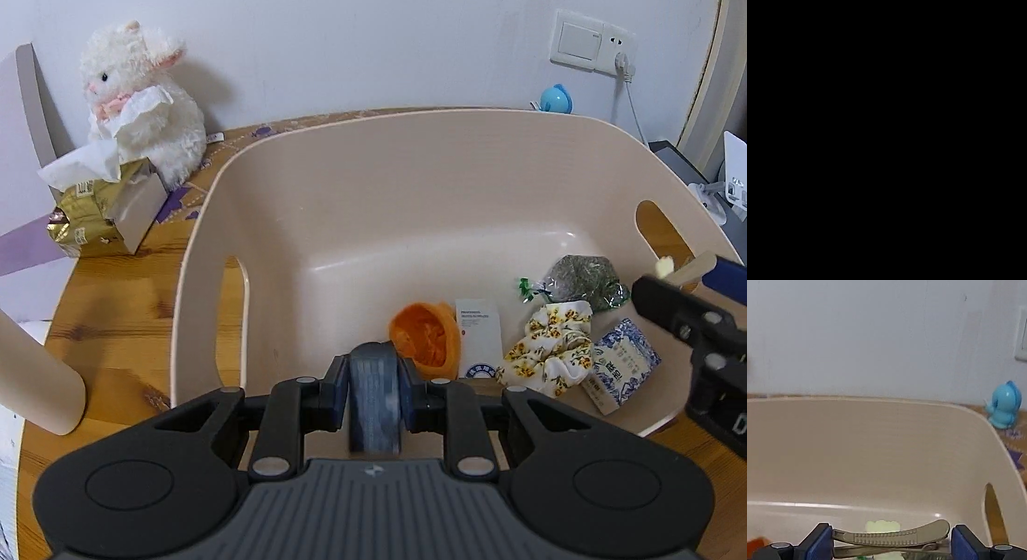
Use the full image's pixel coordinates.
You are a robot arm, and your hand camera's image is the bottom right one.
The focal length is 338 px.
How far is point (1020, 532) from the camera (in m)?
0.177
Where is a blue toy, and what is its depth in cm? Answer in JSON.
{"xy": [1006, 404], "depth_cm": 46.6}
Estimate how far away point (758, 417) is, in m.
0.294
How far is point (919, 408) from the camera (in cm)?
28.3
